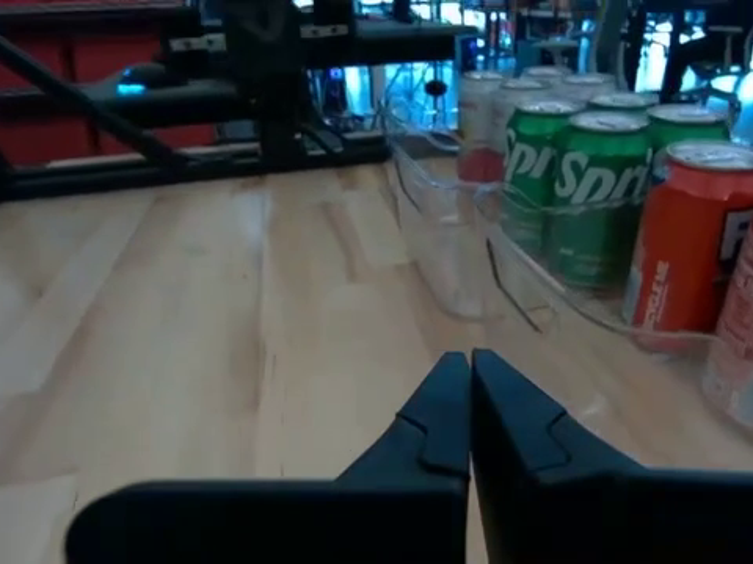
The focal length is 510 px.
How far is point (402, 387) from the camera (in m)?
0.317
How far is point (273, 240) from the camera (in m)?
0.512
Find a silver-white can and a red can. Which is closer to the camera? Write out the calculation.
Silver-white can: at (480, 80), depth: about 55.2 cm
Red can: at (703, 204), depth: about 27.6 cm
Comparison: 27.6 < 55.2
Closer: red can
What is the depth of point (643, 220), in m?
0.317
